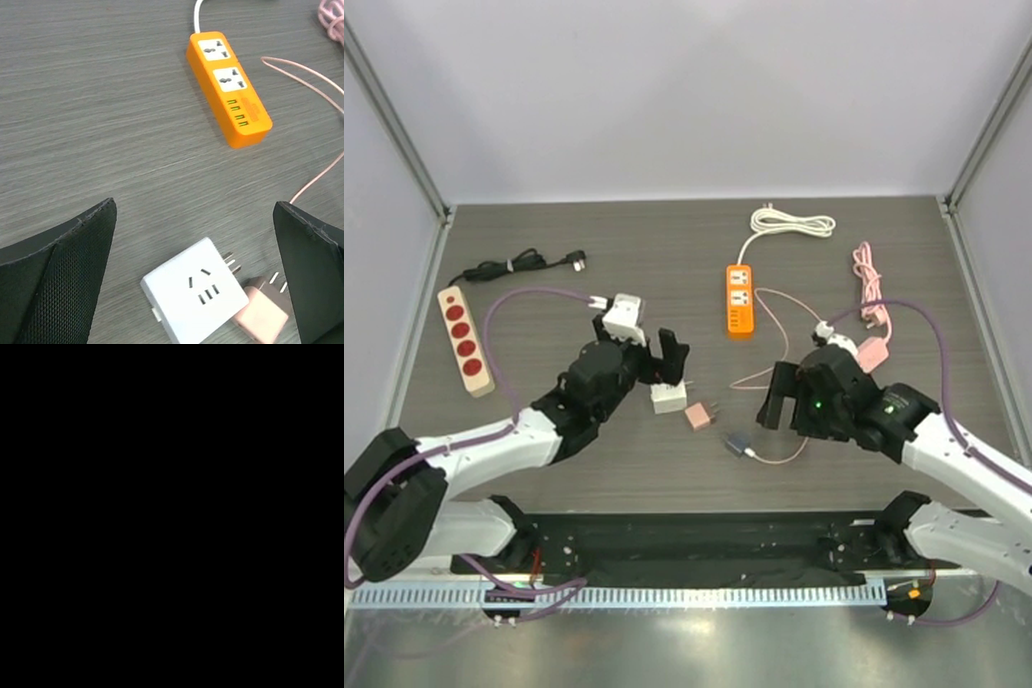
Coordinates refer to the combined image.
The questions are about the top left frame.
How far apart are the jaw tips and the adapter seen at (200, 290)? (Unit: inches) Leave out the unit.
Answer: 3.4
